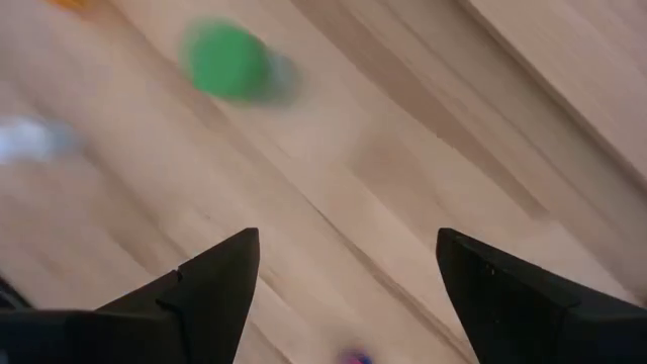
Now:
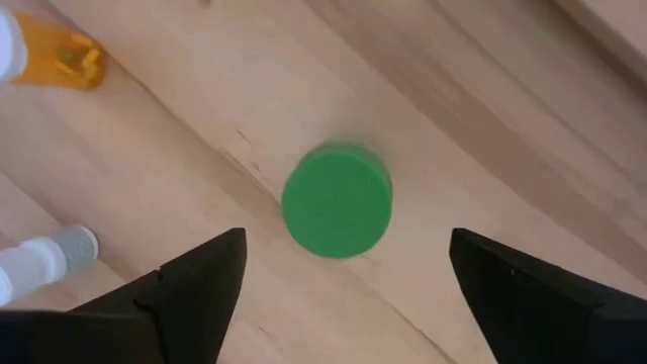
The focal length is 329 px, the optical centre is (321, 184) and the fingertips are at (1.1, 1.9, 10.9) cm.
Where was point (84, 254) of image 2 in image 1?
[67, 146]
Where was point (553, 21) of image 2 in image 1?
out of view
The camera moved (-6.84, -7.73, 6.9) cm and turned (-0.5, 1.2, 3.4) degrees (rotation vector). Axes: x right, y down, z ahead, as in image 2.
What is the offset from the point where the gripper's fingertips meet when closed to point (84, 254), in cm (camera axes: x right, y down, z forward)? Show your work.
Same point in image 1: (67, 146)
Lens distortion: small
Corrected for the turn = (67, 146) rotated by (0.5, -1.2, -3.4) degrees = (54, 158)
Disparity in y = 158 - 254 = -96 px
Pixels from centre = 158 - 184 = -26 px
Depth = (focal length * move down - pixels from centre * move ahead) / disparity = (329 * (-7.73) - (-26) * 6.9) / (-96) = (-2543.17 - (-179.4)) / (-96) = -2363.77 / (-96) = 24.6 cm
Right of the camera ≈ -18.0 cm
Down from the camera ≈ 5.3 cm
From the fingertips = (right, down, depth) - fingertips = (-18.0, 5.3, 24.6) - (1.1, 1.9, 10.9) = (-19.1, 3.4, 13.7) cm
If I closed now, would that point be between the fingertips? no
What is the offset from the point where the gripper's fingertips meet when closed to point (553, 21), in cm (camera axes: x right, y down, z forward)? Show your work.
Same point in image 1: out of view, so can't triangulate
Depth ≈ 18.9 cm
Right of the camera ≈ 13.5 cm
Down from the camera ≈ -9.5 cm
From the fingertips = (right, down, depth) - fingertips = (13.5, -9.5, 18.9) - (1.1, 1.9, 10.9) = (12.4, -11.4, 8.0) cm
If I closed now, would that point be between the fingertips? no
